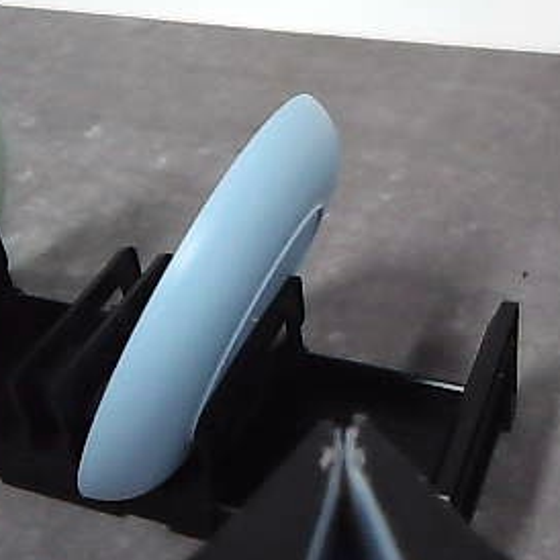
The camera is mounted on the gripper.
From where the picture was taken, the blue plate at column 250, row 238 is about 329 millimetres away.
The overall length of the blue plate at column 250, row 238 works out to 179 millimetres.
